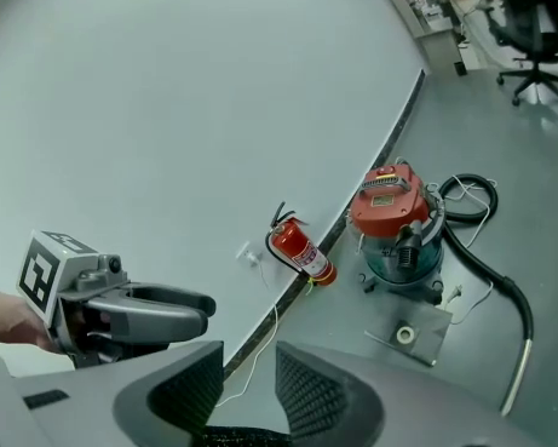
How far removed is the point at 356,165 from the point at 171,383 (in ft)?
3.932

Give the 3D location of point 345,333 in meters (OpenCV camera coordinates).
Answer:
(0.303, 0.460, 0.687)

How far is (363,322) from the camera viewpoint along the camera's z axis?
675mm

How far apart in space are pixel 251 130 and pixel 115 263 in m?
0.700

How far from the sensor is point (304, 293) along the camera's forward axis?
3.144 feet

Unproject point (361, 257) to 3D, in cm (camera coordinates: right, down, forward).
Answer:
(42.2, 16.2, 89.7)

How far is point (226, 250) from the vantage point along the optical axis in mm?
728

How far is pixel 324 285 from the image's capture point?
2.999 ft

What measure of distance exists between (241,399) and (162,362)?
106.4cm

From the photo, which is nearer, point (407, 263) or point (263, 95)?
point (407, 263)

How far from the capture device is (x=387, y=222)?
45.1 cm

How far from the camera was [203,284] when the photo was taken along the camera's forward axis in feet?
2.282

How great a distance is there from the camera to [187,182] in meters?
0.609

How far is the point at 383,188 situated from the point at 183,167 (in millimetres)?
655

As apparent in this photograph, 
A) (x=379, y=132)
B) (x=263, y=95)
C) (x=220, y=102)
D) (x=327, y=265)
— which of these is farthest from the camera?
(x=379, y=132)

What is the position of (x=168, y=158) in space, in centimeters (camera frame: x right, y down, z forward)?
(-37.6, -24.3, 56.1)

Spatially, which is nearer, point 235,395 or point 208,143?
point 208,143

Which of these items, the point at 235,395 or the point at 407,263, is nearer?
the point at 407,263

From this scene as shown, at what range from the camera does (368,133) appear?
3.551ft

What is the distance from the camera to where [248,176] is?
0.730m

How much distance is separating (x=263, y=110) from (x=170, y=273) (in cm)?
76.6

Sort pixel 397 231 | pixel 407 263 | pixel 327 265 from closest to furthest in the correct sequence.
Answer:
1. pixel 407 263
2. pixel 397 231
3. pixel 327 265

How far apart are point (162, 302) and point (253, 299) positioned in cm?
73.4
